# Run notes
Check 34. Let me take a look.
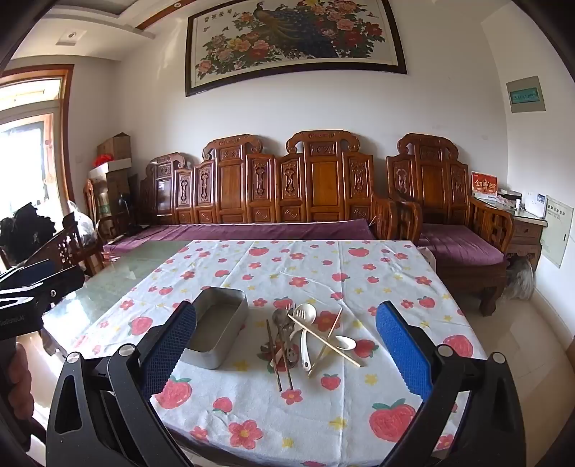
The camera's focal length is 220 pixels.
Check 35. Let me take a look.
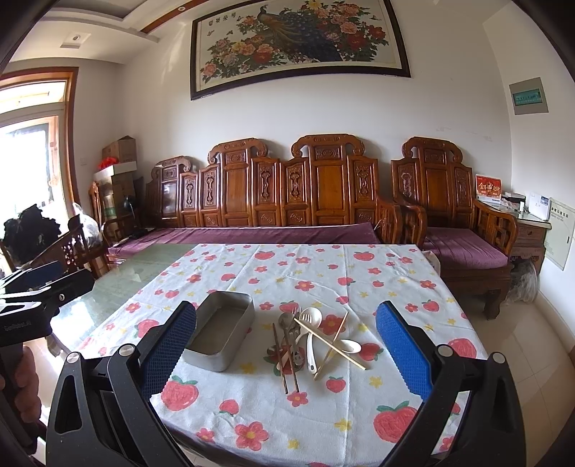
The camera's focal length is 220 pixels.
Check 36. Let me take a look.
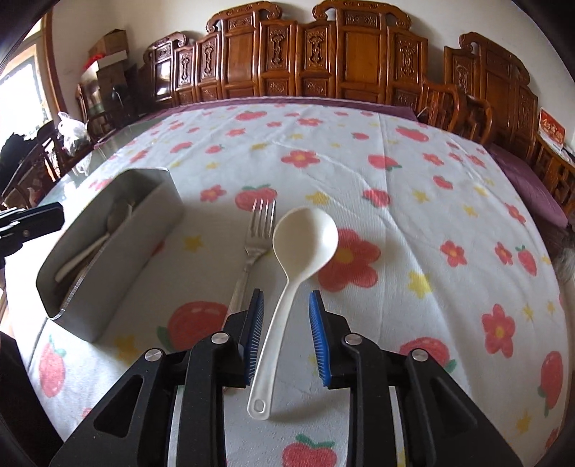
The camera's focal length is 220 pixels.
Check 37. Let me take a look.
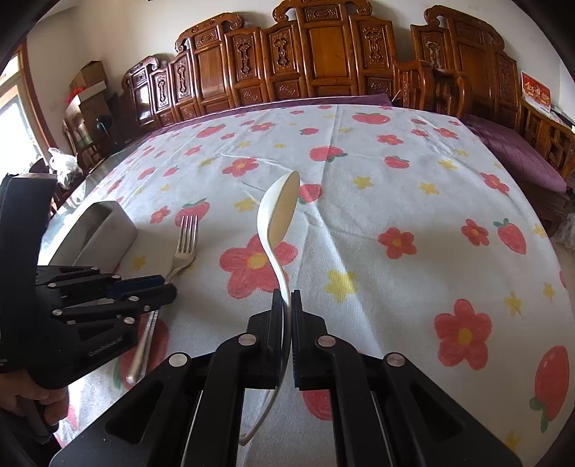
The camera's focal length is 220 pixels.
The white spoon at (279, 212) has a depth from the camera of thirteen centimetres.
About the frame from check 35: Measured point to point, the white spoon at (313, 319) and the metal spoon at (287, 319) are six centimetres apart.
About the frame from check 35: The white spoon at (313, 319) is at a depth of forty-seven centimetres.
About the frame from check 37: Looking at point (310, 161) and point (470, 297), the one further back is point (310, 161).
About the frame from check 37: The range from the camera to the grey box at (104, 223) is twenty centimetres.
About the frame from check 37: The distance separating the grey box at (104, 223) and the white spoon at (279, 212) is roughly twenty-two centimetres.
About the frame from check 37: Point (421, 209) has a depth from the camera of twenty centimetres.
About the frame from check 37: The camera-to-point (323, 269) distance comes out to seventeen centimetres.
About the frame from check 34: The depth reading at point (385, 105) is one hundred twenty-six centimetres.
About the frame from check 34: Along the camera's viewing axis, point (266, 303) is fifty-six centimetres out.
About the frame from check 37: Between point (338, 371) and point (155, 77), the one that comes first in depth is point (338, 371).
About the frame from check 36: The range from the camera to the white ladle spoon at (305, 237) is nineteen centimetres.
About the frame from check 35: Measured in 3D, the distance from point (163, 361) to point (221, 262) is eighty centimetres.
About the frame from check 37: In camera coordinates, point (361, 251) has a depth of eighteen centimetres.
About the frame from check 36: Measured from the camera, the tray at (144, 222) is nineteen centimetres away.
